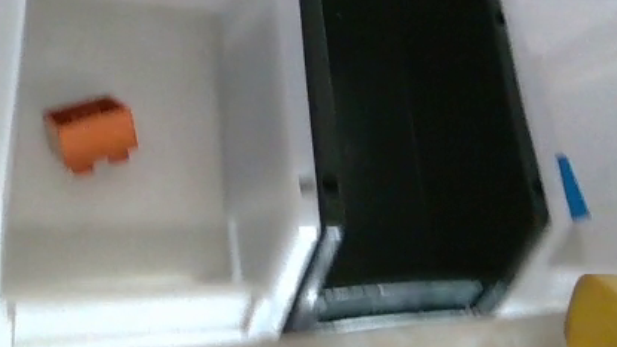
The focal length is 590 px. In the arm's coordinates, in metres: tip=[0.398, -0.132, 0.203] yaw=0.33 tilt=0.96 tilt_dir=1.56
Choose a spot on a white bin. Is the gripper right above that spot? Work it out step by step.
White bin: at (6, 24)
Spot straight below the gripper: (102, 330)
Offset right in the picture ≈ -0.052 m
Offset up in the picture ≈ 0.097 m
Picture right, in the arm's axes = (cos(yaw), sin(yaw)) = (cos(0.33), sin(0.33)) = (0.946, 0.324)
Picture up, in the arm's axes = (-sin(yaw), cos(yaw)) = (-0.324, 0.946)
Move = offset right × picture right + offset up × picture up = -0.052 × (0.946, 0.324) + 0.097 × (-0.324, 0.946) = (-0.081, 0.075) m
Goal = tip + move = (0.398, -0.132) + (-0.081, 0.075) = (0.317, -0.057) m
Length of the move = √((-0.081)² + 0.075²) = 0.110 m
Lined up (within 0.02 m)? 0.110 ≥ 0.02, so no
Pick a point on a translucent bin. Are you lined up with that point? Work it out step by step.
Translucent bin: at (608, 100)
Spot straight below the gripper: (102, 330)
Offset right in the picture ≈ 0.289 m
Offset up in the picture ≈ 0.138 m
Picture right, in the arm's axes = (cos(yaw), sin(yaw)) = (cos(0.33), sin(0.33)) = (0.946, 0.324)
Picture up, in the arm's axes = (-sin(yaw), cos(yaw)) = (-0.324, 0.946)
Move = offset right × picture right + offset up × picture up = 0.289 × (0.946, 0.324) + 0.138 × (-0.324, 0.946) = (0.229, 0.224) m
Goal = tip + move = (0.398, -0.132) + (0.229, 0.224) = (0.627, 0.092) m
Length of the move = √(0.229² + 0.224²) = 0.320 m
Lined up (within 0.02 m)? 0.320 ≥ 0.02, so no
